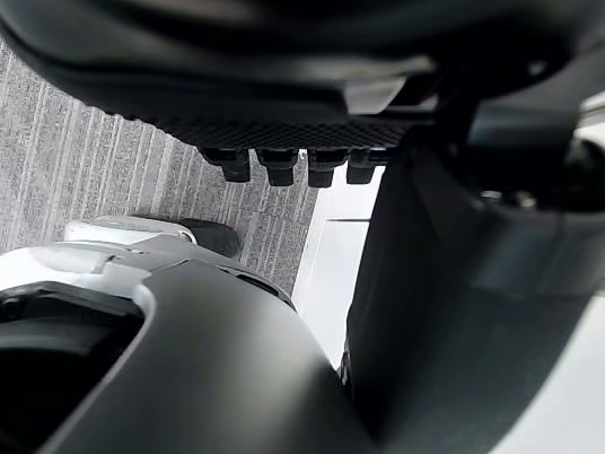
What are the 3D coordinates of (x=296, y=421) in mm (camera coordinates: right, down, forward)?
(-1, 35, 59)

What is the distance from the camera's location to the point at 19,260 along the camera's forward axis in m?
0.13

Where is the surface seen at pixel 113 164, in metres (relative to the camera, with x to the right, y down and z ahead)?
(-0.314, -0.104, 0.562)

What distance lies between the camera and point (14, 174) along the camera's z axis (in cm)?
53.2

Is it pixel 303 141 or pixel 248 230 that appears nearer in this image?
pixel 303 141

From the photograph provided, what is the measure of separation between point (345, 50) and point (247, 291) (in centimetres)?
6.7

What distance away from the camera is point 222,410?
0.180 ft

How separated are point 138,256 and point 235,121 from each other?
8.1cm

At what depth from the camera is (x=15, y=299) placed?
0.305 ft

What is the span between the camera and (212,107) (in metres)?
0.07

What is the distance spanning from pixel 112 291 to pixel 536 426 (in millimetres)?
171

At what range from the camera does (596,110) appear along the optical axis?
171 mm

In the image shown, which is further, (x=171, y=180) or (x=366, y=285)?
(x=171, y=180)

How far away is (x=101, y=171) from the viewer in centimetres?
55.8

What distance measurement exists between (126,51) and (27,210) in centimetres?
63.8

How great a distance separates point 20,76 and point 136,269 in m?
0.62

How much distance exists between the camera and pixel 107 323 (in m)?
0.08

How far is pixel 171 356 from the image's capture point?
62mm

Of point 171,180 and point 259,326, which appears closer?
point 259,326

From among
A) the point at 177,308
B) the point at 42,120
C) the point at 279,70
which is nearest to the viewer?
the point at 279,70

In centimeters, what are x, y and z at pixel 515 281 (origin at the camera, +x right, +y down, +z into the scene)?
(2.8, 0.7, 4.4)

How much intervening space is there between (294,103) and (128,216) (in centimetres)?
58.0

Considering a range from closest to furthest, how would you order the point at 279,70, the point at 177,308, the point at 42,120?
the point at 279,70 < the point at 177,308 < the point at 42,120
